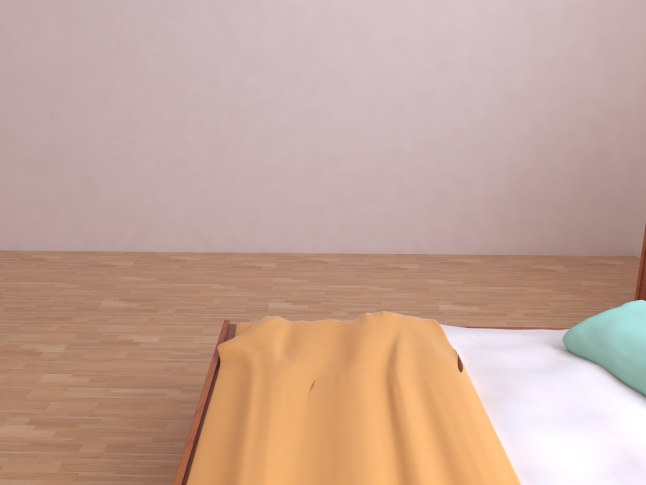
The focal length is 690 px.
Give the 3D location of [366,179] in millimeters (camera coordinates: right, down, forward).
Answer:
(251, -363, 4011)

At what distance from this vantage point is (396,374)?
1900 mm

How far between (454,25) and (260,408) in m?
2.74

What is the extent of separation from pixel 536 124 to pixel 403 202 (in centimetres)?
86

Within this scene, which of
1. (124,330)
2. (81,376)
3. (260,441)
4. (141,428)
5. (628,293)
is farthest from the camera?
(628,293)

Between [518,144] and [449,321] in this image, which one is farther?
[518,144]

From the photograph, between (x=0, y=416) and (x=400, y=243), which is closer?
(x=0, y=416)

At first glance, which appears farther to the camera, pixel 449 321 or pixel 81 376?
pixel 449 321

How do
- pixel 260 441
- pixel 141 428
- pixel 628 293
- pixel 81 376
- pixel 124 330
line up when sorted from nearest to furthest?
pixel 260 441, pixel 141 428, pixel 81 376, pixel 124 330, pixel 628 293

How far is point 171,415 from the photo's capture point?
232 centimetres

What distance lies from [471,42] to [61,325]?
102 inches

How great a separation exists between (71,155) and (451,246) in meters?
2.29

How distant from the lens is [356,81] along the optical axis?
12.6 feet

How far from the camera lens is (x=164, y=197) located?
13.2 ft

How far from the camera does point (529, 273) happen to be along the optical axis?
3.82 metres

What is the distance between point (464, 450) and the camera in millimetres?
1550

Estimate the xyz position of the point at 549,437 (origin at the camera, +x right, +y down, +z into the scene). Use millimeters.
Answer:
(535, 461, 1660)

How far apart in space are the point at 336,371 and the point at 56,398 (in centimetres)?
111

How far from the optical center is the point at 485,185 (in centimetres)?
403

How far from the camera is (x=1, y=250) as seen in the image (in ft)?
13.4

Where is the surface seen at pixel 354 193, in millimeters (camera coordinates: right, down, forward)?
(180, -288, 4029)

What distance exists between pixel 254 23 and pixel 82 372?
6.96 ft

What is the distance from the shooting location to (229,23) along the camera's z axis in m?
3.75
